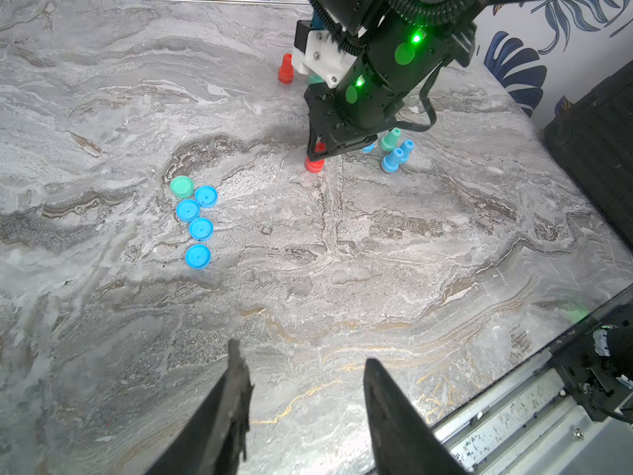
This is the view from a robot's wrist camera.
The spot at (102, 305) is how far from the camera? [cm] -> 25.1 cm
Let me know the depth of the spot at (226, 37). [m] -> 0.451 m
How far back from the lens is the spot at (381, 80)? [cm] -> 23.5 cm
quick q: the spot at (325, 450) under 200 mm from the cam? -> no
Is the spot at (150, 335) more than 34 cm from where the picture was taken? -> no
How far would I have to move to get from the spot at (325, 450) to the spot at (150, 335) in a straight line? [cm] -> 19.3 cm
